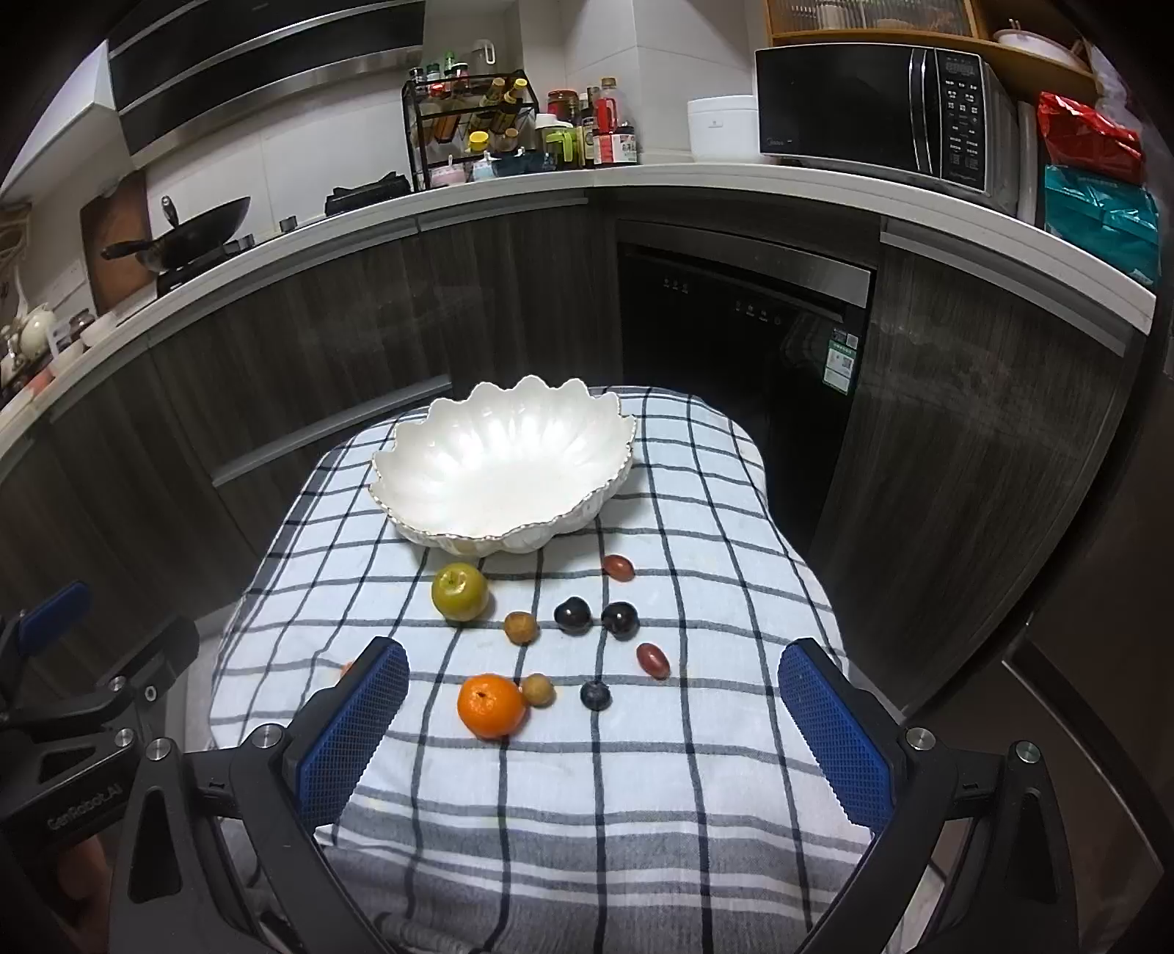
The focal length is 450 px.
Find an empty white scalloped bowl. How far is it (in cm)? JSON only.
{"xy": [507, 459], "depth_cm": 53.4}
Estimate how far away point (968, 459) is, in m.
0.383
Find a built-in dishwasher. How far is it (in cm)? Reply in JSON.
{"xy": [742, 323], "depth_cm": 65.0}
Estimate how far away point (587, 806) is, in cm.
23.7
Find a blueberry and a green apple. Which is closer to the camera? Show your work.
Blueberry: at (595, 696), depth ~ 29.3 cm
Green apple: at (461, 591), depth ~ 34.2 cm
Compare the depths: 29.3 < 34.2
Closer to the camera: blueberry
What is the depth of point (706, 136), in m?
0.730
